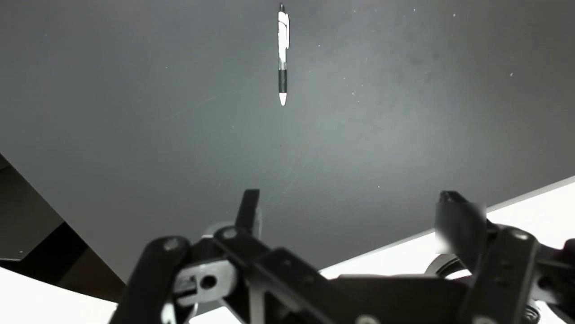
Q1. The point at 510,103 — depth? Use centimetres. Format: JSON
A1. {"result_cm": 51.0}

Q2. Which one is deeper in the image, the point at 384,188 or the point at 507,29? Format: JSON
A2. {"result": "point at 384,188"}

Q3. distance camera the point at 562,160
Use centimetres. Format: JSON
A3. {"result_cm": 55.1}

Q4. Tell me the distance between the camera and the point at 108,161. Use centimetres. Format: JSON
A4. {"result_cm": 56.6}

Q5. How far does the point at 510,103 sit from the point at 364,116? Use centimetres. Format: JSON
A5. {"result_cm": 22.5}

